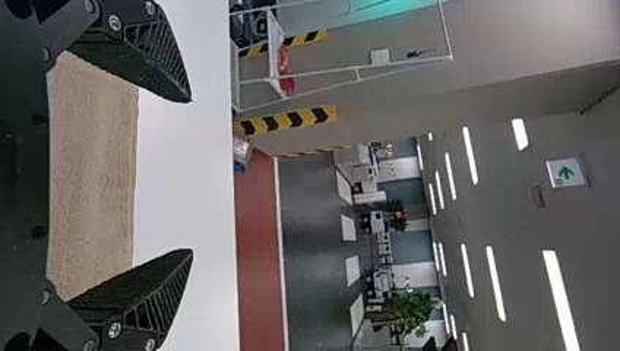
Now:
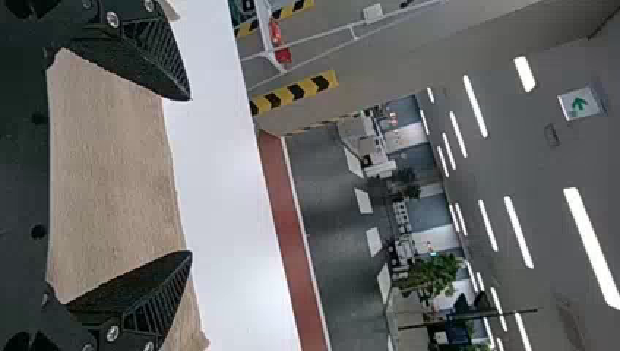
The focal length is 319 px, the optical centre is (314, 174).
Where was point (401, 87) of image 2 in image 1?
[400, 130]
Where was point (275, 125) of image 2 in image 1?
[270, 146]
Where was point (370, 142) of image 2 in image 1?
[363, 170]
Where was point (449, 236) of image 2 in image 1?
[429, 273]
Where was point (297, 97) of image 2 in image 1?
[295, 124]
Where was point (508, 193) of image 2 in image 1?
[490, 243]
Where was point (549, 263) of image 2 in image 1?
[521, 321]
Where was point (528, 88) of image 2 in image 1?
[521, 147]
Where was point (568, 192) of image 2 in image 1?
[546, 254]
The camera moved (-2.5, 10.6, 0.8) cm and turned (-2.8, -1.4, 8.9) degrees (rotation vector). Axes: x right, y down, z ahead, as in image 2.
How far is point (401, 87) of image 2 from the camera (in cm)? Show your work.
Match in image 1: (400, 130)
Lens distortion: small
Corrected for the turn = (400, 130) rotated by (2.8, 1.4, -8.9) degrees = (400, 100)
Disparity in y = 100 − 87 = 13 px
Pixels from centre = 100 − 174 = -74 px
Depth = (focal length × move down − pixels from centre × move ahead) / disparity = (319 × 10.6 − (-74) × 0.8) / 13 = (3381.4 − (-59.2)) / 13 = 3440.6 / 13 = 264.7 cm
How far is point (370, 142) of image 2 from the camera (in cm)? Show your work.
Match in image 1: (363, 170)
Lens distortion: small
Corrected for the turn = (363, 170) rotated by (2.8, 1.4, -8.9) degrees = (369, 146)
Disparity in y = 146 − 142 = 4 px, too small to triangulate
Estimated depth ≈ 890.6 cm
